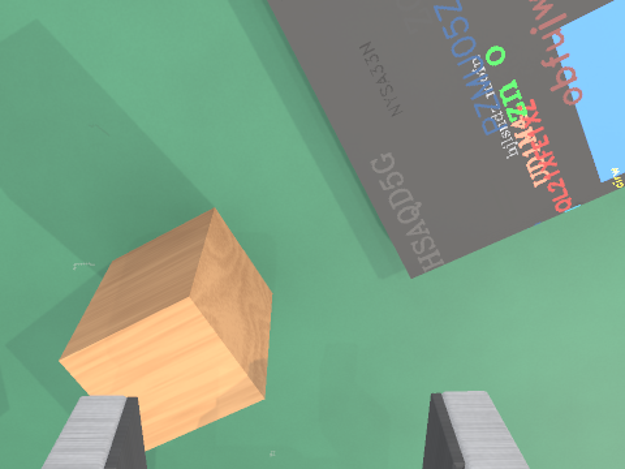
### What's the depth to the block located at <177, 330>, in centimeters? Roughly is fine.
The block located at <177, 330> sits about 16 cm away.

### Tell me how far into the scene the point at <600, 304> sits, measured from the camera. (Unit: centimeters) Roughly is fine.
About 22 cm from the camera.

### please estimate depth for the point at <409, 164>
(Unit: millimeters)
I'd estimate 182 mm.

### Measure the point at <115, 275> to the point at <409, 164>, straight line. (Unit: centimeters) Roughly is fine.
Somewhere around 9 cm.

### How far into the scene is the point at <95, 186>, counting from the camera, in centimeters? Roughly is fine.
Estimated at 20 cm.

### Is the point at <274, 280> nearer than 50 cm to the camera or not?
Yes.

